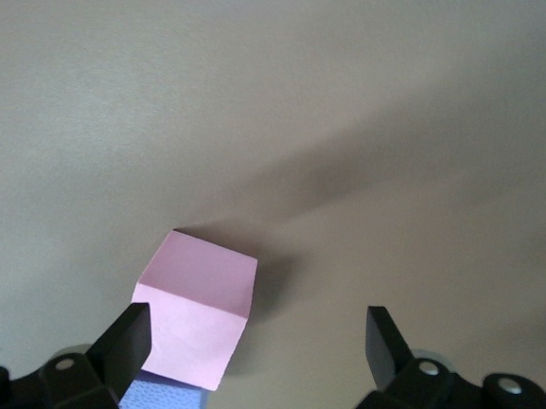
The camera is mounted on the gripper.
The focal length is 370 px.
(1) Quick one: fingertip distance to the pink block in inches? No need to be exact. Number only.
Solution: 2
